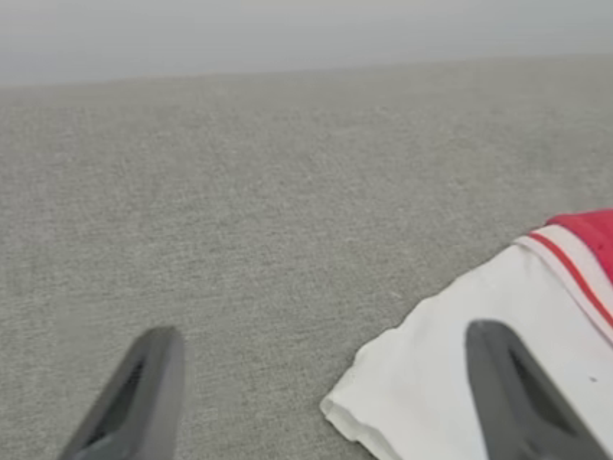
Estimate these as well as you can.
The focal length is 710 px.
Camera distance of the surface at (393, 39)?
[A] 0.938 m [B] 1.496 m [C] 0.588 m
C
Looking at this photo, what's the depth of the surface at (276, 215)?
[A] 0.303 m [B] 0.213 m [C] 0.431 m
A
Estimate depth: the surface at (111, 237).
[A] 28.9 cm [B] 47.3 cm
A
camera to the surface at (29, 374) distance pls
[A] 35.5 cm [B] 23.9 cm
B
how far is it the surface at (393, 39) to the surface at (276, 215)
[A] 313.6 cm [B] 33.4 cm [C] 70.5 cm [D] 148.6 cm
B
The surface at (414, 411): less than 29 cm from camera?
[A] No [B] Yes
B
